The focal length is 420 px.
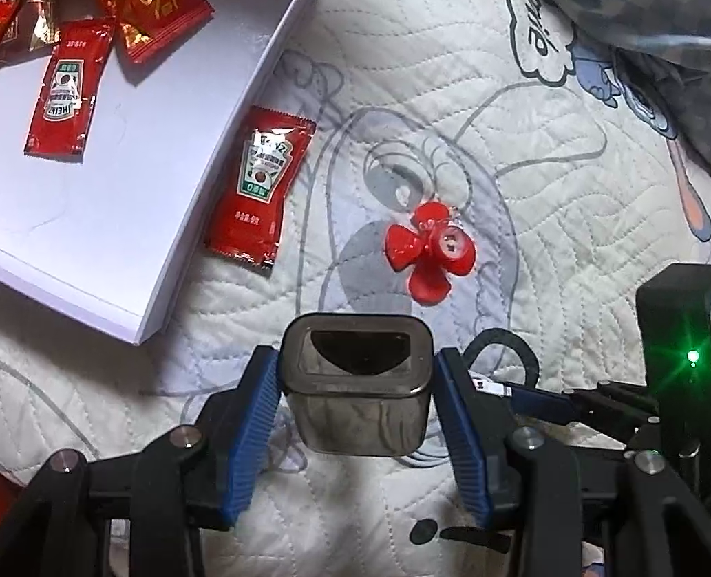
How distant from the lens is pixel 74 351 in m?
0.16

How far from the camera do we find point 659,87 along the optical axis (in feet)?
0.98

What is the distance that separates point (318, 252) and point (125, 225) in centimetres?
9.4

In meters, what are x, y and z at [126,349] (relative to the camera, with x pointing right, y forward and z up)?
(-0.103, 0.170, -0.029)

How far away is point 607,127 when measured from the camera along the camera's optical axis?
27.1cm

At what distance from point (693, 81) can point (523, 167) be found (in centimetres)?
23.4

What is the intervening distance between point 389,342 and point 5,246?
0.613 feet

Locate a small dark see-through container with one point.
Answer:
[357,384]

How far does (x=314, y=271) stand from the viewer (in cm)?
19.9

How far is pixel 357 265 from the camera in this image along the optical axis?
0.675 ft

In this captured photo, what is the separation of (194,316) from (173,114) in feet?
0.33

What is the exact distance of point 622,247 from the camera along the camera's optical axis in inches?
10.23

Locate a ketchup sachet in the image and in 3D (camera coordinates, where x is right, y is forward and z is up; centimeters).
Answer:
(261, 185), at (-4.4, 19.2, 4.8)

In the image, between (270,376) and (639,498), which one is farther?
(270,376)

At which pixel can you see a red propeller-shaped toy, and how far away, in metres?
(427, 250), 0.216 metres

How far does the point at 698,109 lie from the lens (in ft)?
0.91

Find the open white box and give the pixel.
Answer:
(227, 130)

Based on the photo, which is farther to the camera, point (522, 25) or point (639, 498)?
point (522, 25)

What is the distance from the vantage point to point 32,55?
156mm

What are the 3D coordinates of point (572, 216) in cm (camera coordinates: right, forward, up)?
(14.1, 24.6, 4.4)

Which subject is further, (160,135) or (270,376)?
(160,135)
